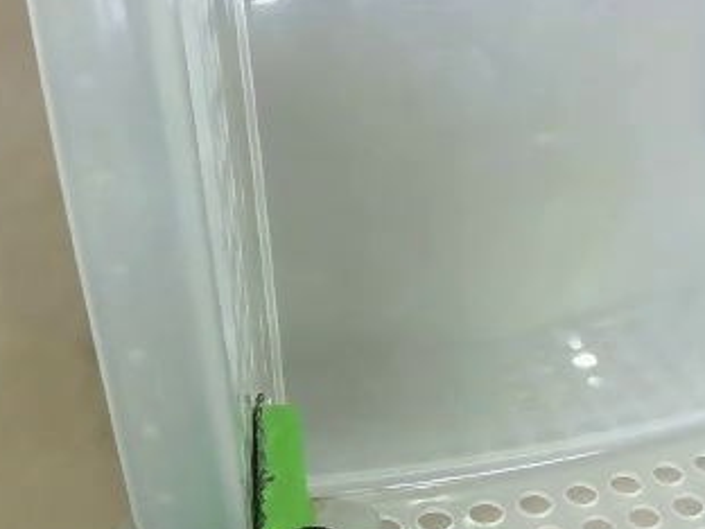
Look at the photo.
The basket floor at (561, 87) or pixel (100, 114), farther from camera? basket floor at (561, 87)
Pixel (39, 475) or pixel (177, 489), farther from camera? pixel (39, 475)
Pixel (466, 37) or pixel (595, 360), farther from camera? pixel (595, 360)
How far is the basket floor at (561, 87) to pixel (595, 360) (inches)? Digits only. 2.6
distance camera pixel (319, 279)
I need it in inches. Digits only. 6.6
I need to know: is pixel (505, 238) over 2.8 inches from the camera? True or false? true
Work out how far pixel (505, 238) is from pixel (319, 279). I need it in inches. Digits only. 1.6
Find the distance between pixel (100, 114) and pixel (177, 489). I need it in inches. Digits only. 1.7
